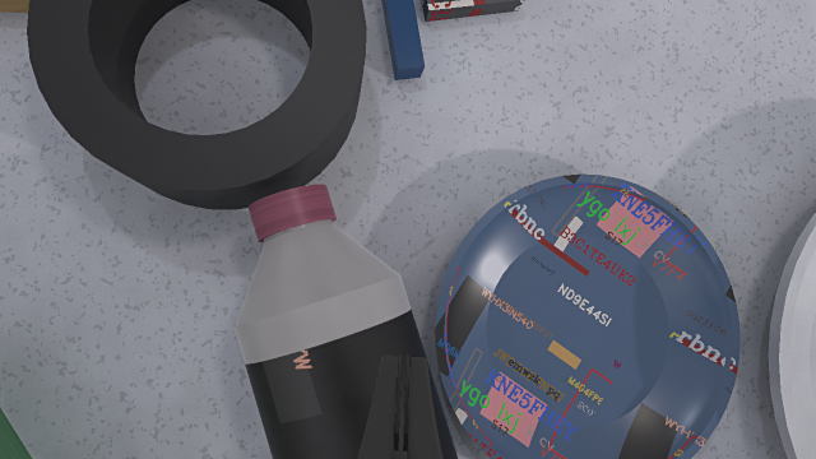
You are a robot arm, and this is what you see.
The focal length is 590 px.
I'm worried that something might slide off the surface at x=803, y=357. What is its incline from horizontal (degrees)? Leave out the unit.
18
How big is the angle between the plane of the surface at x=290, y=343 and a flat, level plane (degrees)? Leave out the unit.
22
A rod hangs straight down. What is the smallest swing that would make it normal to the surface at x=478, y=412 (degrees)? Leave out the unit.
36
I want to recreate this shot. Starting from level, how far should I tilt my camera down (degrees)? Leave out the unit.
81
